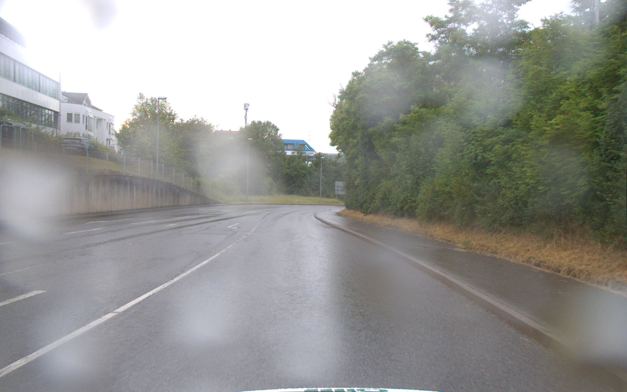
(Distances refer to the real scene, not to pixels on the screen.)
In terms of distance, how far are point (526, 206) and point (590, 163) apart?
3249mm

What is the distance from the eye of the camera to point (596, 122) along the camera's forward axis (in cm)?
1036

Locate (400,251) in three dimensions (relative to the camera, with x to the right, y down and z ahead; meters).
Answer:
(2.13, 1.45, 13.73)

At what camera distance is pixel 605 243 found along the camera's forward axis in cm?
1012

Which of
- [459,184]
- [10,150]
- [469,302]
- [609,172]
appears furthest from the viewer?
[10,150]

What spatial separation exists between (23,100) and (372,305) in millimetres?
53594

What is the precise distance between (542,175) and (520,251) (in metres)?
1.86

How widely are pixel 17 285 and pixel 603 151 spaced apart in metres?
10.7

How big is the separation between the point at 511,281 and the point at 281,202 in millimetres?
68000

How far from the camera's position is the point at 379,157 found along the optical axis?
35.8 metres

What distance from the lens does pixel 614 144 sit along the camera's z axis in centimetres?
960

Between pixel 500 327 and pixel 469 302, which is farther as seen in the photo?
pixel 469 302

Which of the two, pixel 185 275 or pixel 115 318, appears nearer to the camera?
pixel 115 318

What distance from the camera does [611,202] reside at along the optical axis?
33.0ft

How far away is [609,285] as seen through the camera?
28.3ft

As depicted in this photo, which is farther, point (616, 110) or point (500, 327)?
point (616, 110)

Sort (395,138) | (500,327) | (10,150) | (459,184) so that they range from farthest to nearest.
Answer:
(395,138), (10,150), (459,184), (500,327)

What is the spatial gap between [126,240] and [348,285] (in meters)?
9.99

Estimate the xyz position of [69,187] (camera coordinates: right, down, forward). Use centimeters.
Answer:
(-1243, -24, 2633)

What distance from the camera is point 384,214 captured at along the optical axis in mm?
30445

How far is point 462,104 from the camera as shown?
20.4 m

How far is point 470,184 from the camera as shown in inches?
667

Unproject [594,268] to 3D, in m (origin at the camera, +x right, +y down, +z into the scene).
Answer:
(4.84, 1.26, 9.25)
